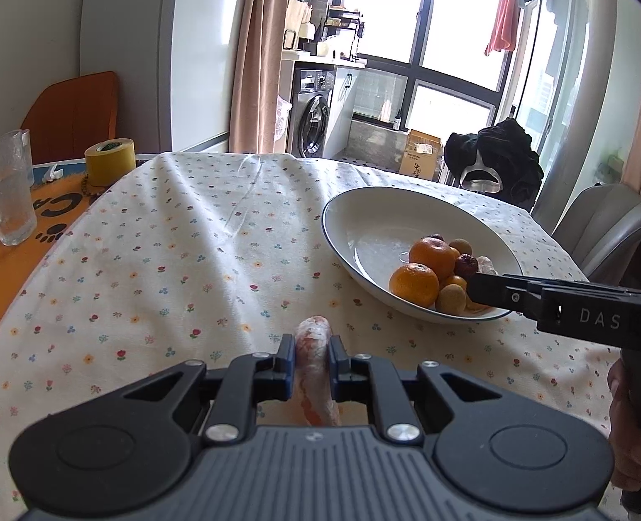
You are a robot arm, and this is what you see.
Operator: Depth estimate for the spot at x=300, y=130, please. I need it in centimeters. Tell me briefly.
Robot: The camera is separated from the spot at x=300, y=130 by 166.8 cm.
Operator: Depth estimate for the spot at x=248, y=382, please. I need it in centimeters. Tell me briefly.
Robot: The camera is separated from the spot at x=248, y=382 by 8.0 cm.
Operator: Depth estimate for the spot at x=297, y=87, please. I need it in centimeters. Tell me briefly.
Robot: The camera is separated from the spot at x=297, y=87 by 144.1 cm.
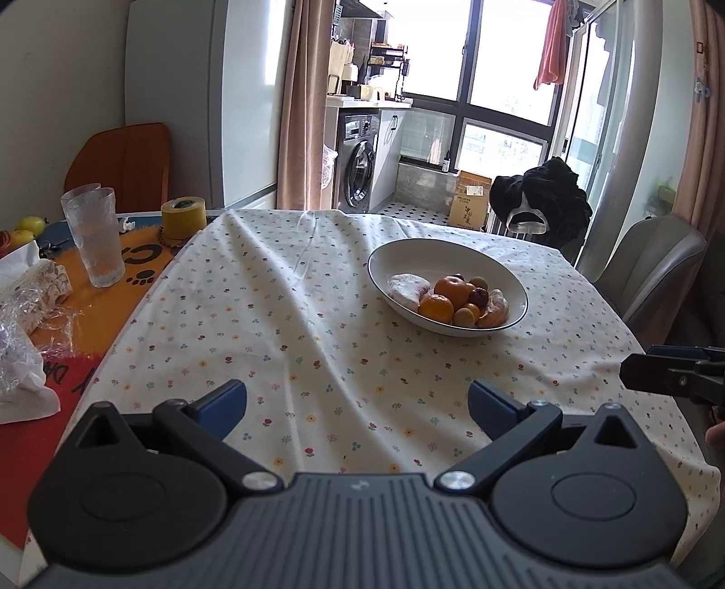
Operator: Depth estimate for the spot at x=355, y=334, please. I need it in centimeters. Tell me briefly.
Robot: The camera is separated from the spot at x=355, y=334 by 36.0 cm.
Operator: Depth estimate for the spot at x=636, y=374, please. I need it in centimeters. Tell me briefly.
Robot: The camera is separated from the spot at x=636, y=374 by 12.7 cm.
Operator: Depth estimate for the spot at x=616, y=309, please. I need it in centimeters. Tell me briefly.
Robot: The camera is separated from the spot at x=616, y=309 by 104.9 cm.
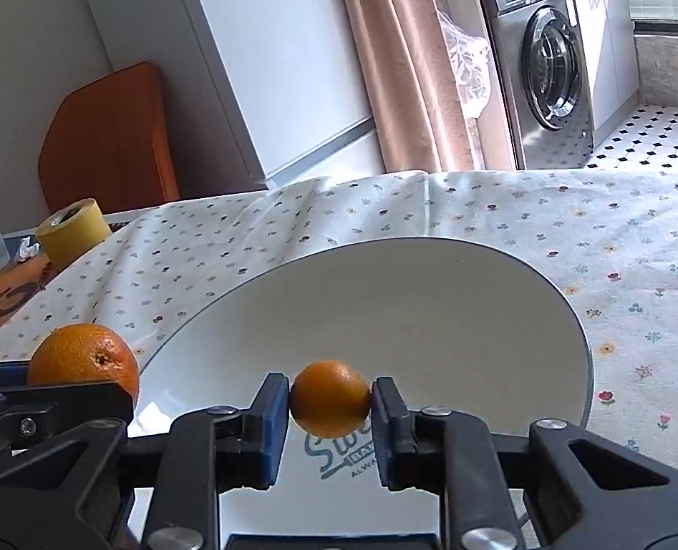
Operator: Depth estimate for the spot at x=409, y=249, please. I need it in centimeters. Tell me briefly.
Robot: The camera is separated from the spot at x=409, y=249 by 28.5 cm.
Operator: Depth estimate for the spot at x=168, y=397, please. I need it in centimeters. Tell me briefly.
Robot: The camera is separated from the spot at x=168, y=397 by 25.1 cm.
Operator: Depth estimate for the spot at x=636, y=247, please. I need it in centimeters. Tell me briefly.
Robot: The camera is separated from the spot at x=636, y=247 by 28.2 cm.
